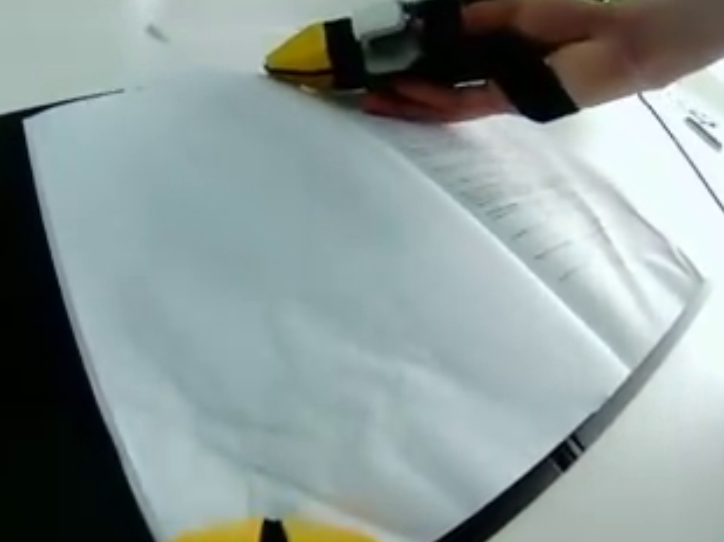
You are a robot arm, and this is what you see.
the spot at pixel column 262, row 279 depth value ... 184 mm
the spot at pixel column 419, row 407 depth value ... 158 mm
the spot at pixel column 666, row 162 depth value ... 510 mm
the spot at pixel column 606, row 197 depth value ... 322 mm
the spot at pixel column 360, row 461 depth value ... 139 mm
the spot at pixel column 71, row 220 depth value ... 184 mm
